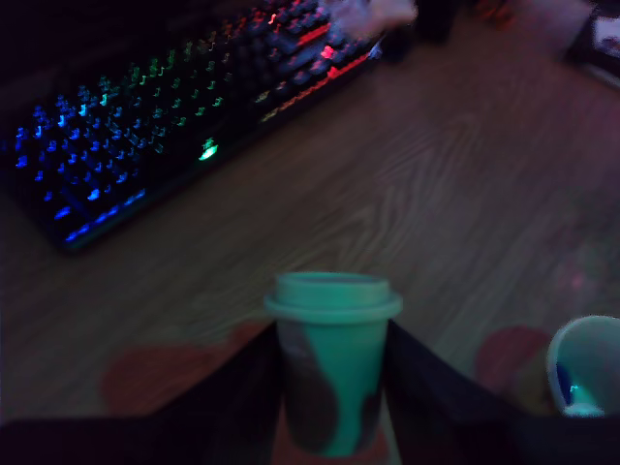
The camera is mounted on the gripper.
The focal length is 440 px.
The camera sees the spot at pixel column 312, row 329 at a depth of 10.3 centimetres.
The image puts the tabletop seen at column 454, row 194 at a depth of 39.9 centimetres.
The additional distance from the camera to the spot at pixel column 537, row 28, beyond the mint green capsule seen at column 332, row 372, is 45.9 centimetres.
